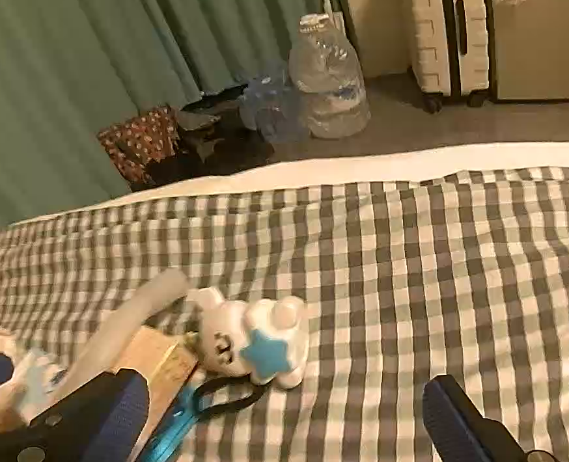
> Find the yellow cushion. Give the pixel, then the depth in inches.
Not found.
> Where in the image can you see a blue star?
[255, 338]
